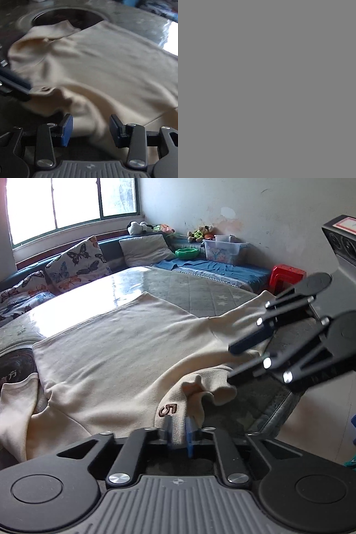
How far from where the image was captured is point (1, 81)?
163 mm

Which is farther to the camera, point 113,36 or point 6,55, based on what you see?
point 113,36

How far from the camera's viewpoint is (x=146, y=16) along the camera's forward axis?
0.540 meters

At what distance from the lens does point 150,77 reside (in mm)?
276

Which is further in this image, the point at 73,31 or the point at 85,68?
the point at 73,31

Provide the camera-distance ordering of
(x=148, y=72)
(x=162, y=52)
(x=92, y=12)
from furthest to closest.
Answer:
(x=92, y=12), (x=162, y=52), (x=148, y=72)

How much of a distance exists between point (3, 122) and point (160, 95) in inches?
9.73

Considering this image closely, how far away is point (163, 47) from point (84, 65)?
0.774ft

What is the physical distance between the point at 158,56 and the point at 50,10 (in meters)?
0.406

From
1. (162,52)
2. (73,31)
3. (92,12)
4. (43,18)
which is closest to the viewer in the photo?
(162,52)

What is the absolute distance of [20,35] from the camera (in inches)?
14.28

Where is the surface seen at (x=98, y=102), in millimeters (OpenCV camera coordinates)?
(13, 18, 210)

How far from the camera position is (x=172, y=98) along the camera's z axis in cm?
23.7

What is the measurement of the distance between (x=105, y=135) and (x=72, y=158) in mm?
48

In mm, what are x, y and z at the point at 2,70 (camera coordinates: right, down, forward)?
(-107, -22, 172)

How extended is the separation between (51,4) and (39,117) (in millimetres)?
524

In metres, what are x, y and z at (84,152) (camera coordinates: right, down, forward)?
(-0.006, 0.076, 0.175)

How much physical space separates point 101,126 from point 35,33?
262 millimetres

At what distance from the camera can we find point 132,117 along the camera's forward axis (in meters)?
0.208

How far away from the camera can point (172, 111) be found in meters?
0.215

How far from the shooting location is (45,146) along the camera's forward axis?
7.4 centimetres

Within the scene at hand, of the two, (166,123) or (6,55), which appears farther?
(6,55)

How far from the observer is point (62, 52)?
30.5 cm
